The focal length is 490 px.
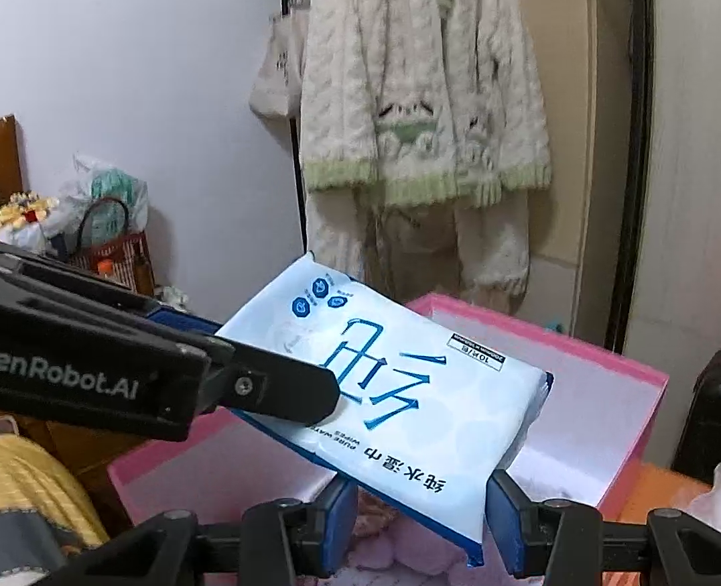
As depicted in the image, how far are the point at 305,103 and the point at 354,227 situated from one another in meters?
0.26

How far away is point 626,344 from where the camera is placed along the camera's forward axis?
0.99 meters

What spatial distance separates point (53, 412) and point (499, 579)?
256 mm

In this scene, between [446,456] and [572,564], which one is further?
[446,456]

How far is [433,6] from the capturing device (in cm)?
83.6

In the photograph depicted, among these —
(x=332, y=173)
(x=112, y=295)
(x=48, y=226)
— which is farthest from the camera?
(x=48, y=226)

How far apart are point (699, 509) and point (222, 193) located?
1.36 m

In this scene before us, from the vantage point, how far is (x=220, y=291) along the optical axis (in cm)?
146.2

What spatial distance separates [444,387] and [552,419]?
9.16 inches

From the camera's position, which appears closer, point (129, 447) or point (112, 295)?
point (112, 295)

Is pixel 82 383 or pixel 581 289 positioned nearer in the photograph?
pixel 82 383

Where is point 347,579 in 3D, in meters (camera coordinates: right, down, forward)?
(-0.012, 0.176, 0.274)

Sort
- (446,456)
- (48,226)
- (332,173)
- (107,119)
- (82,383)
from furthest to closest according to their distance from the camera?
(107,119) > (48,226) > (332,173) > (446,456) > (82,383)

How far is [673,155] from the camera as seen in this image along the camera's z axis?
808 millimetres

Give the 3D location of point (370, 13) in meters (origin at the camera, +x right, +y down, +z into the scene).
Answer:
(0.004, -0.493, 0.780)

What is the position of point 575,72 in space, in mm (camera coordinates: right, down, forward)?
(469, -523, 991)

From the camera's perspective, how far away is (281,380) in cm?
13.3

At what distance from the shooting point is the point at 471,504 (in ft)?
0.45

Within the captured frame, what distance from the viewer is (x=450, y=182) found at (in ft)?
3.05

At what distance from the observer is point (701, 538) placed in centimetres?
6.3

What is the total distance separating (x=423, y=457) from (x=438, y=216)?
1.24m

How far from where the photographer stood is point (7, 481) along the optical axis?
2.229ft

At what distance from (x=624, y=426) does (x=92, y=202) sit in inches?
44.64
